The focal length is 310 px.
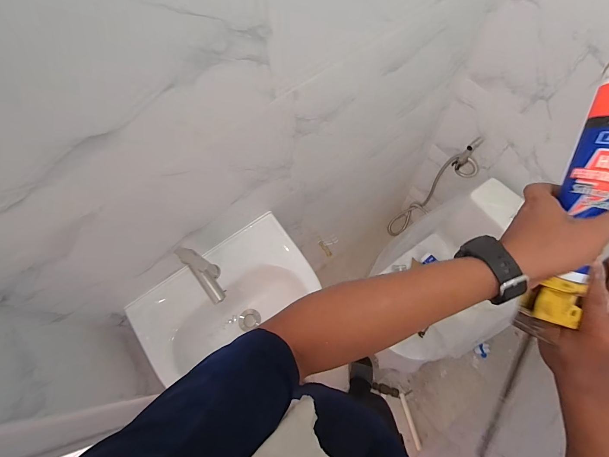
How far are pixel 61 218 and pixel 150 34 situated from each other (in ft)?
0.906

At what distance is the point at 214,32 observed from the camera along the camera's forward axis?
0.369m

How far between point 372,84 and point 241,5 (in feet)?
1.122

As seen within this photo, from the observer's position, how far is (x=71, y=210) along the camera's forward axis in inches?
16.74

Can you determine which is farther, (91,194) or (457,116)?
(457,116)

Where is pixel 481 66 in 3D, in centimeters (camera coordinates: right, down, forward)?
(47.0, -43.0, 80.9)

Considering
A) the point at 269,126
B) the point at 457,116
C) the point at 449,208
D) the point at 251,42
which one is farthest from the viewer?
the point at 457,116

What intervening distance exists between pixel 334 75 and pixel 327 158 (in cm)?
23.5

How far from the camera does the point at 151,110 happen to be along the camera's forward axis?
391 millimetres

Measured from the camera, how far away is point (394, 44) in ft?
1.880

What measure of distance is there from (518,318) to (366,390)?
1.117 metres

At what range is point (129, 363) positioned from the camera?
704 millimetres

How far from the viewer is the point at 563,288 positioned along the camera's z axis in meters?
0.316

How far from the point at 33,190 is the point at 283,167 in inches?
16.39

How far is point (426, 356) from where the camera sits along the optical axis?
103.0cm

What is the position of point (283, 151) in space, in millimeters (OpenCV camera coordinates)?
(-42, -157, 620)

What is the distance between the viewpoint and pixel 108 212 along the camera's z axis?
0.483 meters

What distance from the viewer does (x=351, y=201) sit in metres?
1.123

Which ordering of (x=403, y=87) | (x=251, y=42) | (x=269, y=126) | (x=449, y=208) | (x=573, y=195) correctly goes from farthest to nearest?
1. (x=449, y=208)
2. (x=403, y=87)
3. (x=269, y=126)
4. (x=251, y=42)
5. (x=573, y=195)

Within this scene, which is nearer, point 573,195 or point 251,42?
point 573,195

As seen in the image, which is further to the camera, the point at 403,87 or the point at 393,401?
the point at 393,401

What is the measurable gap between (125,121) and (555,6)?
83.6 cm

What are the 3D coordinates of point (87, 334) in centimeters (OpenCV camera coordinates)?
(-46.5, 22.8, 65.2)
